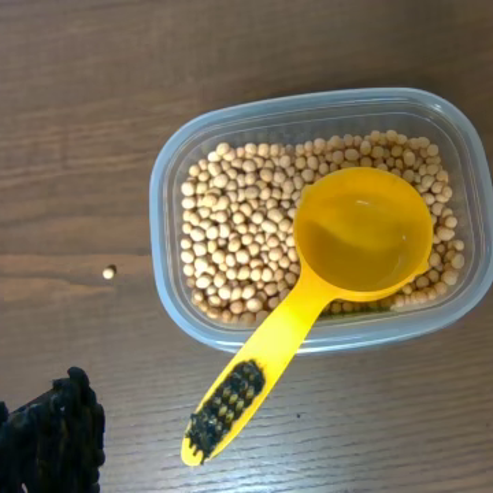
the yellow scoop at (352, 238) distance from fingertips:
13 cm.
